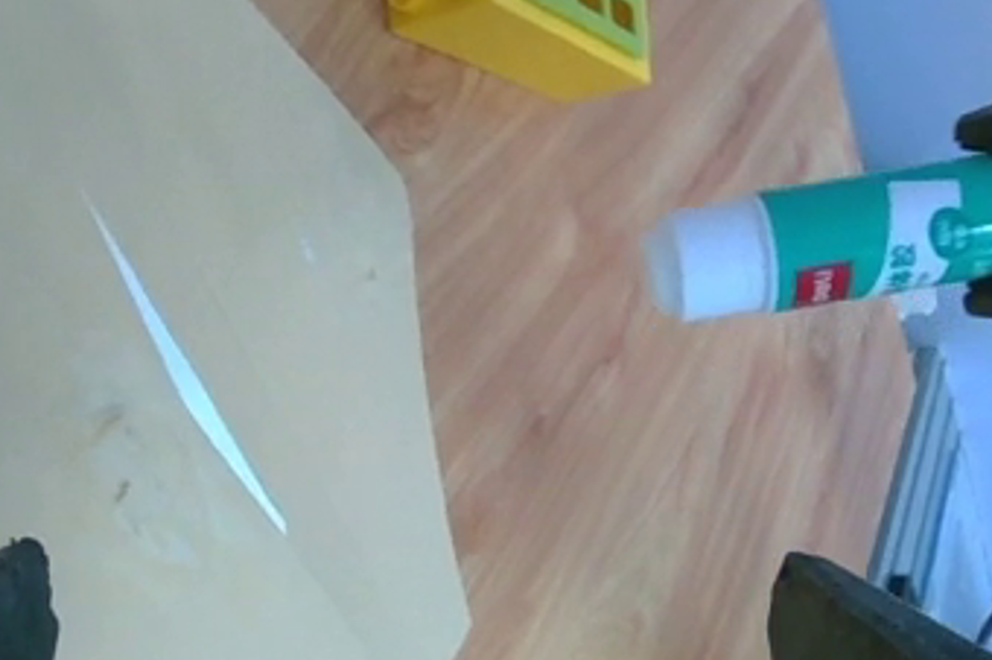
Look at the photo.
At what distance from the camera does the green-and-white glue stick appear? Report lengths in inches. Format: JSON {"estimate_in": 7.4}
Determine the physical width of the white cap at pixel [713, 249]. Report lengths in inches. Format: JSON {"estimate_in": 0.7}
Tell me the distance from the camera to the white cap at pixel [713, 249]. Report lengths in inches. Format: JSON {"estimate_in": 7.5}
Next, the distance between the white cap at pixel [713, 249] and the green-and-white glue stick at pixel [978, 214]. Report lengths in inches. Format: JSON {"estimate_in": 1.6}
